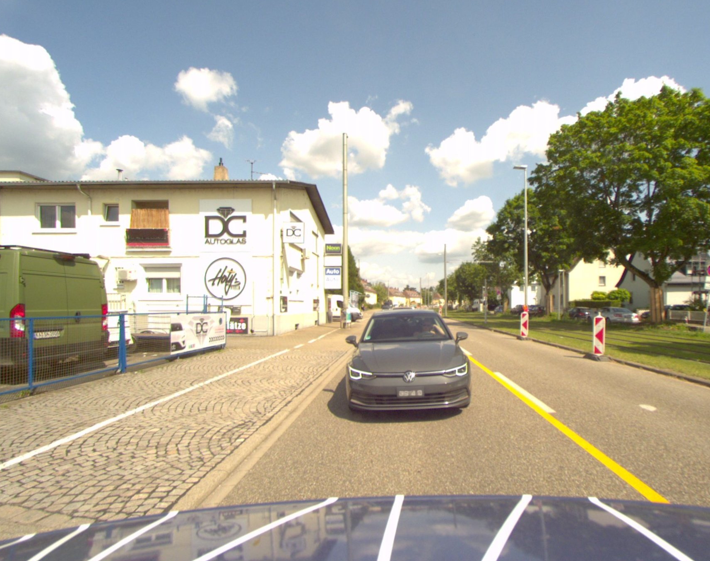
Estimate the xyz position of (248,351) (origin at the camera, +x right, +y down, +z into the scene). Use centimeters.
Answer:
(-355, 249, 1339)

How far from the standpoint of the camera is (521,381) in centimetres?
726

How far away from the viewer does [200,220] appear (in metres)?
19.1

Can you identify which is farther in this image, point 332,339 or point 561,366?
point 332,339

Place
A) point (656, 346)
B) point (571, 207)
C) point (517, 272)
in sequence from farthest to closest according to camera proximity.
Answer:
1. point (517, 272)
2. point (571, 207)
3. point (656, 346)

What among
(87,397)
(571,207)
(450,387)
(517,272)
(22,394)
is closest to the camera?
(450,387)

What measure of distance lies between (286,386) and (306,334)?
12.1 meters

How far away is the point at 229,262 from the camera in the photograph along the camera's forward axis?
1882 cm

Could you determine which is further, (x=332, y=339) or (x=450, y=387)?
(x=332, y=339)

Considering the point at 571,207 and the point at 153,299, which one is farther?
the point at 571,207

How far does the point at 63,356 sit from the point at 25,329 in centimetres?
208

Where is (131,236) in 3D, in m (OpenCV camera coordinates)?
(-10.25, -1.96, 19.26)

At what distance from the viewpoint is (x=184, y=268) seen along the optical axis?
753 inches

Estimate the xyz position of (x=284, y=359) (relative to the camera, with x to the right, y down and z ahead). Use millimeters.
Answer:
(-2002, 2379, 11351)

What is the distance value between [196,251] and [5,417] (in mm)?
13643

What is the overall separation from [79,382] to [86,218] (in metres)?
15.2

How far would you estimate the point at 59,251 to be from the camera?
19932 millimetres

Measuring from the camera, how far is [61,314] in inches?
327

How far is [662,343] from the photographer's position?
45.5ft

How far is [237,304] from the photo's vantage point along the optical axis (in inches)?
736

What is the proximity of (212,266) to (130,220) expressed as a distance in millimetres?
4334

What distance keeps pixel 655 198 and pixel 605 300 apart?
2311 centimetres

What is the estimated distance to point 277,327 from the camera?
18341mm
